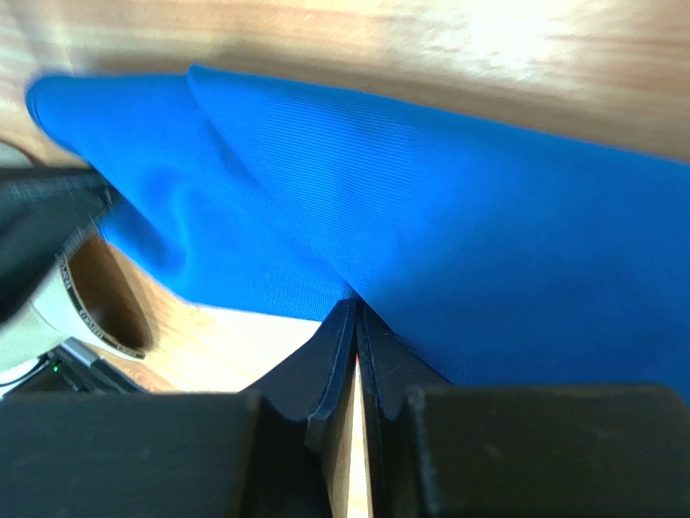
How far does point x=319, y=50 lie from the point of view of this shot?
Roughly 11 centimetres.
From where this photo was taken, how far away is point x=671, y=229?
Roughly 7 centimetres.
Let me know the depth of point x=233, y=167.
Point x=233, y=167 sits about 13 centimetres away.
Depth comparison between point x=83, y=353 and point x=435, y=40: which is farther?
Point x=83, y=353 is further away.
Guess how far point x=82, y=141 is from the lens.
Depth: 17 centimetres.
For this image, determine the depth of point x=517, y=319.
Somewhere near 9 centimetres.
